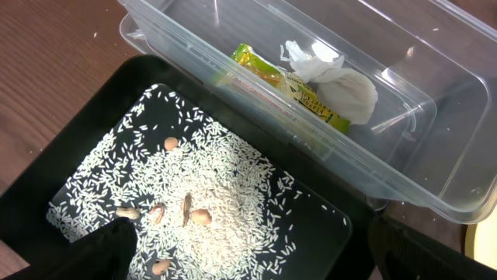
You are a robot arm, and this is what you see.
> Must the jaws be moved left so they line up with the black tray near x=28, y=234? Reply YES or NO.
YES
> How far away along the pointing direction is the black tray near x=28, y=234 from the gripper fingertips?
8.1cm or so.
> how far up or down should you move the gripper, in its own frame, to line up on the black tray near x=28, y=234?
Move the gripper 9.0cm down.
